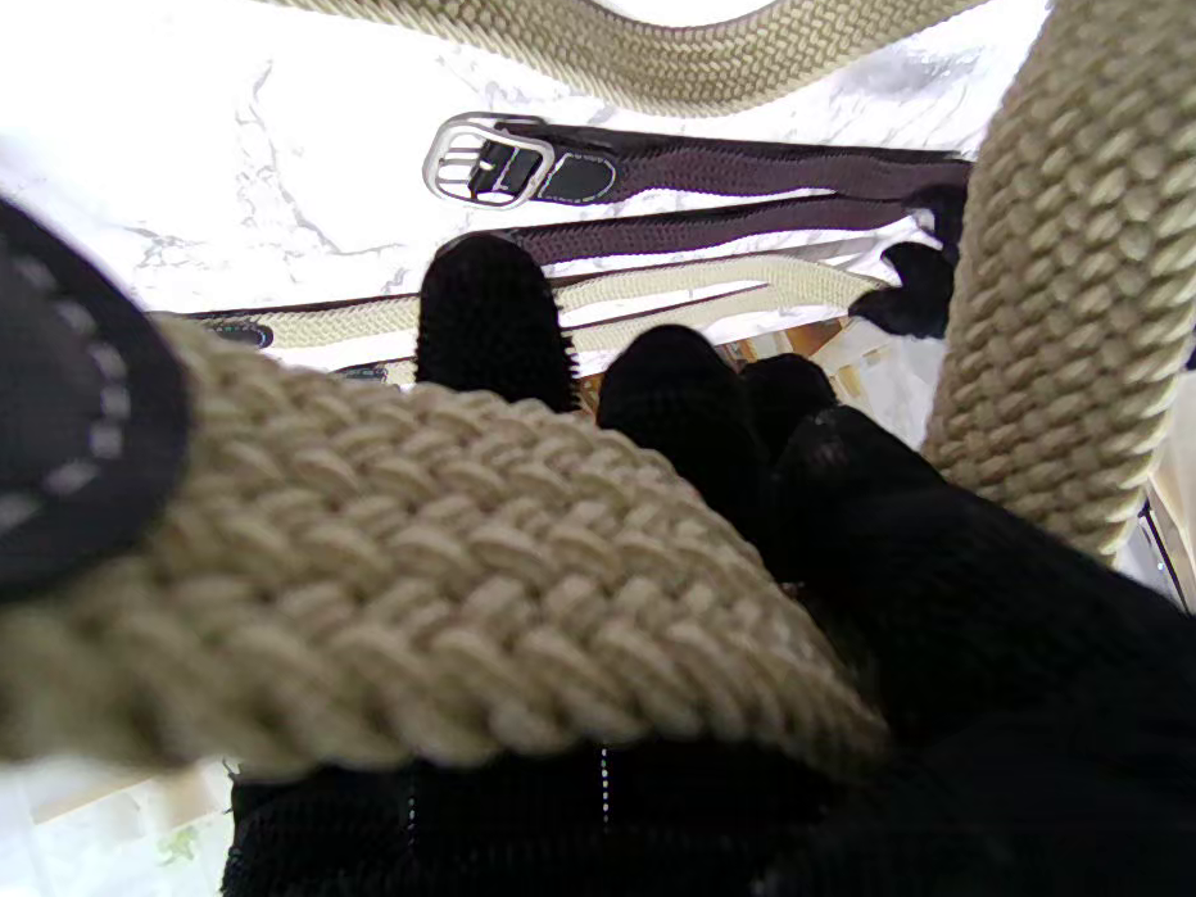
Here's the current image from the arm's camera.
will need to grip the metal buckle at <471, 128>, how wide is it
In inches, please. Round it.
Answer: 2 inches
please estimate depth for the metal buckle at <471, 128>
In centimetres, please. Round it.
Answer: 25 centimetres
